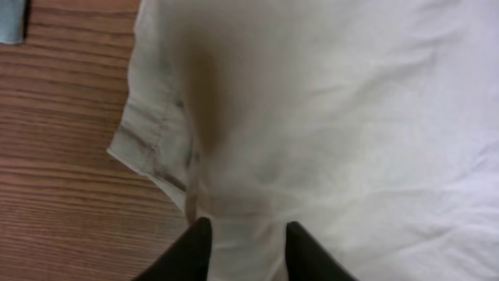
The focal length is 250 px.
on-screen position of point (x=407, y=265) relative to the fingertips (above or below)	below
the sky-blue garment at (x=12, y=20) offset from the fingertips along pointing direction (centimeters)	9
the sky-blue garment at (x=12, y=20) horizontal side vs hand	left
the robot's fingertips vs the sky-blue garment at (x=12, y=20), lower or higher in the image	lower
